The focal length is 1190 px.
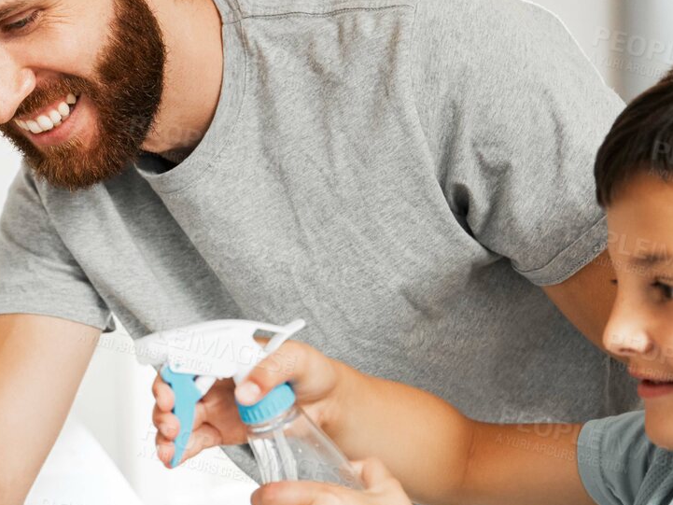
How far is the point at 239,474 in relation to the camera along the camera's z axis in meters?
2.86

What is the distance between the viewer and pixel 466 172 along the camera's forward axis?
1.01 metres

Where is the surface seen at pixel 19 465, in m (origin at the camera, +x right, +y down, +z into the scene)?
(-0.30, 0.20, 1.07)

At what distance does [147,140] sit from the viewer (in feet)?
3.67

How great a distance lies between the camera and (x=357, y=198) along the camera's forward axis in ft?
3.51

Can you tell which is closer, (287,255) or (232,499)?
(287,255)

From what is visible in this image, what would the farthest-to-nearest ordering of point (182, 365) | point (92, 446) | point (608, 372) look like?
point (92, 446) > point (608, 372) > point (182, 365)

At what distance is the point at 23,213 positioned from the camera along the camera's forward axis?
3.93ft

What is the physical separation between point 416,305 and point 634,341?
1.25 ft

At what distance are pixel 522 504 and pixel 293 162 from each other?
360 mm

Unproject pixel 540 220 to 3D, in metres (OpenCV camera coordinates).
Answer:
(0.16, -0.02, 0.98)

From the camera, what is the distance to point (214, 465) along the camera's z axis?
2.91 m

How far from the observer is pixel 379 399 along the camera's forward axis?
997mm

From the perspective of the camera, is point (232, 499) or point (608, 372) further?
point (232, 499)

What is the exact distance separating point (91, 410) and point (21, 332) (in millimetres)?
1823

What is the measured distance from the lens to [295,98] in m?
1.08

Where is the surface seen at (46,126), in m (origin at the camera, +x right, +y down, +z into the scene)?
(-0.27, -0.12, 1.08)

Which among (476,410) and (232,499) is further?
(232,499)

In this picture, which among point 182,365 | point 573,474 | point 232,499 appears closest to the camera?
point 182,365

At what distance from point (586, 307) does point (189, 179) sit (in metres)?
0.36

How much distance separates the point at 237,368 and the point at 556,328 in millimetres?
508

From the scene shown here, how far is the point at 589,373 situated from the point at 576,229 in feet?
0.78

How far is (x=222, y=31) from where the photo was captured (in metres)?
1.11
